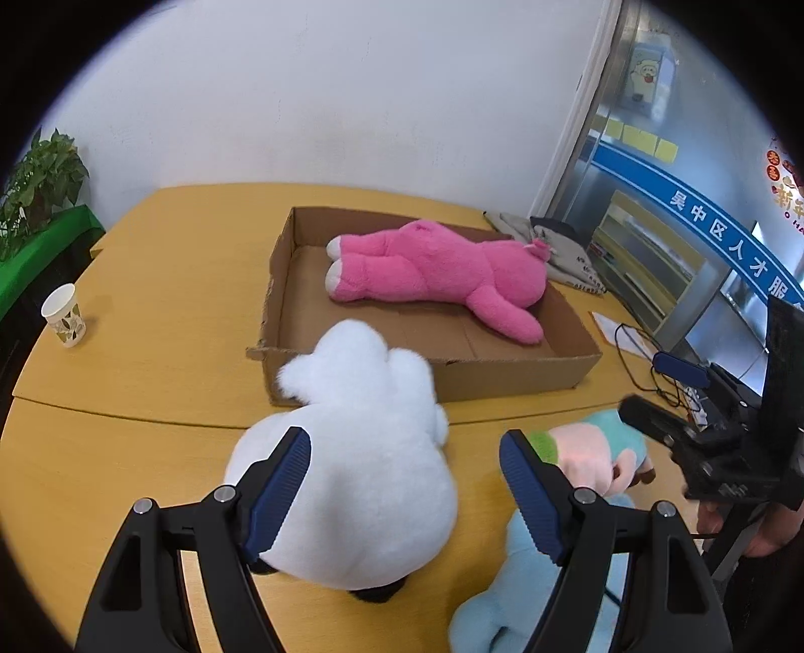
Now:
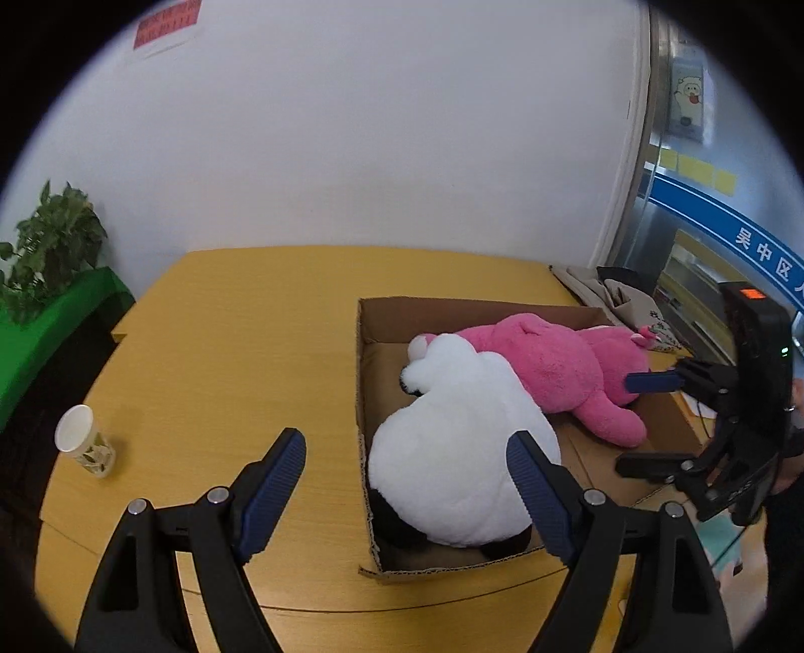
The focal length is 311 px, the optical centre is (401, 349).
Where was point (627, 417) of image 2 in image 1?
[519, 313]
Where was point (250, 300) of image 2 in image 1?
[209, 220]
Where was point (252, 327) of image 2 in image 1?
[208, 238]
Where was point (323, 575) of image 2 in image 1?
[232, 406]
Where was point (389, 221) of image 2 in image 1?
[336, 163]
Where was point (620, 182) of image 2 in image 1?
[562, 144]
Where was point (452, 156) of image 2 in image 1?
[397, 110]
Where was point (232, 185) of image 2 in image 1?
[204, 129]
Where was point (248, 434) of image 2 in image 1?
[193, 306]
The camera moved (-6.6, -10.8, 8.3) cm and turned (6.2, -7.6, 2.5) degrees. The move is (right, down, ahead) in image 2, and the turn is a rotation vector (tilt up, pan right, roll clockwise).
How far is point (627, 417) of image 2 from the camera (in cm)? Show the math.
Match in image 1: (519, 313)
Lens distortion: too large to triangulate
Depth ~ 33.1 cm
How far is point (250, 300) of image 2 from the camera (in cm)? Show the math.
Match in image 1: (209, 220)
Lens distortion: too large to triangulate
Depth ~ 53.1 cm
